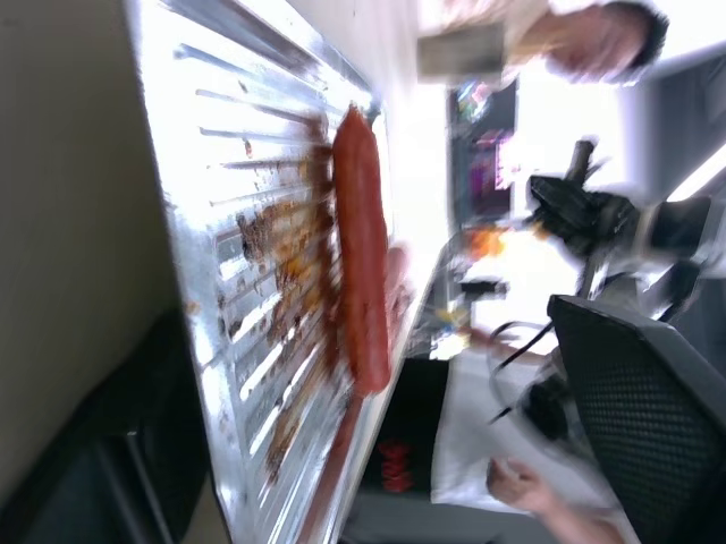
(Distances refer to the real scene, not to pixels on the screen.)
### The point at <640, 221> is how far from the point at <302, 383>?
~32.8 centimetres

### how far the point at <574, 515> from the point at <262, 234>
~104.7 centimetres

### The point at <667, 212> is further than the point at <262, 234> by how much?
~23.3 centimetres

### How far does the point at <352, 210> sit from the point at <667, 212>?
~29.9 centimetres

